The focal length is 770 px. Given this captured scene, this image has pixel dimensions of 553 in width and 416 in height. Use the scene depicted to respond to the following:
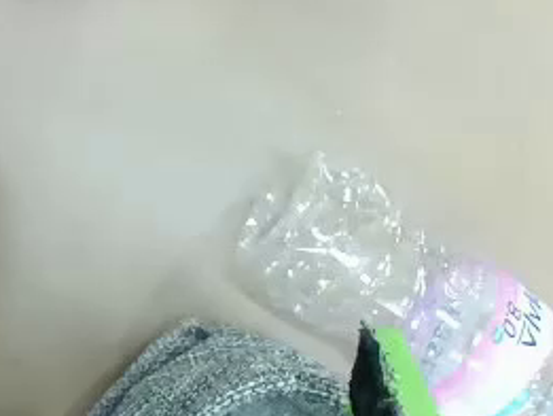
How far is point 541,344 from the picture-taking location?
296mm

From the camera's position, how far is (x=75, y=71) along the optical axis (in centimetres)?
25.7

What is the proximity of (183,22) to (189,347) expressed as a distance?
0.377 feet

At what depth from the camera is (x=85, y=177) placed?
25.6 cm

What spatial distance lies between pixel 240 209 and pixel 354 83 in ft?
0.218

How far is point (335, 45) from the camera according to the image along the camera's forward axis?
0.290 m

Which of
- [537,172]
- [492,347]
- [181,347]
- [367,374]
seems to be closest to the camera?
[367,374]

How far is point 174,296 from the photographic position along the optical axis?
26.4 centimetres

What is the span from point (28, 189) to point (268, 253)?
3.44 inches

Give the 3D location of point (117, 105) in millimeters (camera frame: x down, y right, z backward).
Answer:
(-36, -55, -261)

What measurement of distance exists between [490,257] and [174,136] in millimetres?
138

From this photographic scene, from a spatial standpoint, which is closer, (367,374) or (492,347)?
(367,374)

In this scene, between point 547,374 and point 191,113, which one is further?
point 547,374

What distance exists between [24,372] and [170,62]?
0.120 meters

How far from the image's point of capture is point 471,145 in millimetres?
308

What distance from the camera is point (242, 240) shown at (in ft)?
0.897

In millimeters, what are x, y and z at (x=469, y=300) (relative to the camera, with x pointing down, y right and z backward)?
(36, 76, -295)

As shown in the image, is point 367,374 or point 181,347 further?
point 181,347

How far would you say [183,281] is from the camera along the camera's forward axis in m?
0.266

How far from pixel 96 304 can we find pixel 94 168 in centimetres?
4.7

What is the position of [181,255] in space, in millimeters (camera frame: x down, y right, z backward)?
(17, -33, -266)

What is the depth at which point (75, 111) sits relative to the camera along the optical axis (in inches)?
10.09

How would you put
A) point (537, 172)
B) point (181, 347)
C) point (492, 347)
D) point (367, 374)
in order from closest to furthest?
point (367, 374)
point (181, 347)
point (492, 347)
point (537, 172)
